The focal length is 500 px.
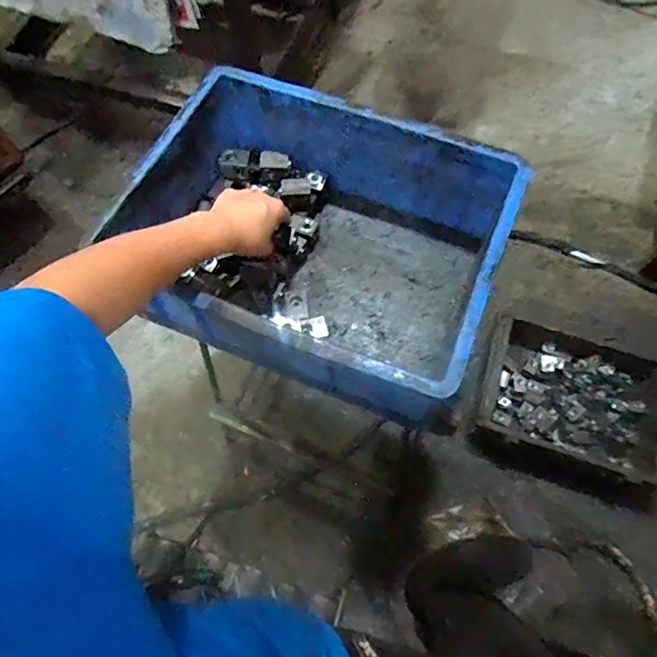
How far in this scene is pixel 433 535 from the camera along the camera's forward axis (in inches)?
38.39

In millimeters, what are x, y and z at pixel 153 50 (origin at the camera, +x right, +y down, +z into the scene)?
(-488, -773, 1378)

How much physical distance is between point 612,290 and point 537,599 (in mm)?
873

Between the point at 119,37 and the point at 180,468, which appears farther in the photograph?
the point at 119,37

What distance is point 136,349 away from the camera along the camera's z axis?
1345 mm

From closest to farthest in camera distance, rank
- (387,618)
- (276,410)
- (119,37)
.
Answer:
1. (387,618)
2. (276,410)
3. (119,37)

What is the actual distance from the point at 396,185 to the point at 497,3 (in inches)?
72.44

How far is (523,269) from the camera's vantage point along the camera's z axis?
149.7cm

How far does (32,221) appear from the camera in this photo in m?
1.54

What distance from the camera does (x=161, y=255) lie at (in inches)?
16.50

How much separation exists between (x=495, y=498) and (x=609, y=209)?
1043mm

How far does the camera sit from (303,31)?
1733 mm

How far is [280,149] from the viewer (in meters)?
0.66

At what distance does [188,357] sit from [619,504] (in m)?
1.17

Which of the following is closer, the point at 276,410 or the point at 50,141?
the point at 276,410

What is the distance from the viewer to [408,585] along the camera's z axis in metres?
0.96

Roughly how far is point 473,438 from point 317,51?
1.48 m

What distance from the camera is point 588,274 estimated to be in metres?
1.44

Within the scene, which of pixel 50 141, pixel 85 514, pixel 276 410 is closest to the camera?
pixel 85 514

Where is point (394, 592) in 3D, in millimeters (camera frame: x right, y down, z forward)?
(129, 516, 968)

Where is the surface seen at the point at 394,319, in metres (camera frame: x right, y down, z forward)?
(0.083, -0.011, 0.624)

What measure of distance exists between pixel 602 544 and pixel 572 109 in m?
1.45
